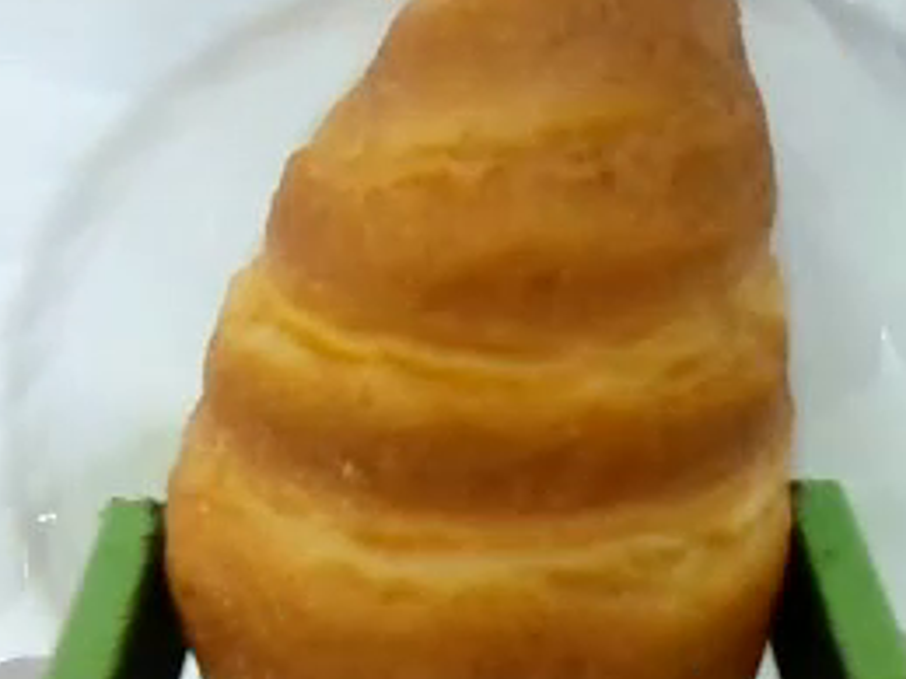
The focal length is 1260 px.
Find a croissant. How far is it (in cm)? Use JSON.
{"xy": [477, 488], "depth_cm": 11.2}
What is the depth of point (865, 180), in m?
0.133
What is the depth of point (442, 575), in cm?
11.2
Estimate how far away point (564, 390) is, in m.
0.111
